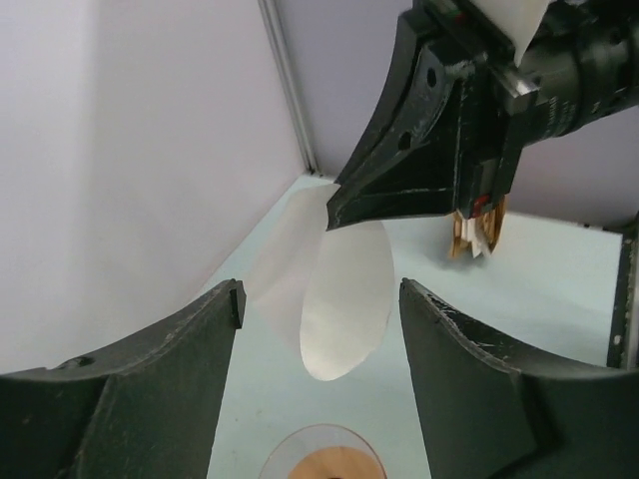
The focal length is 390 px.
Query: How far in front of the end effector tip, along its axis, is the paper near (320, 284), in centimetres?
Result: 4.7 centimetres.
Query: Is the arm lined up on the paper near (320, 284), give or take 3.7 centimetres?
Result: no
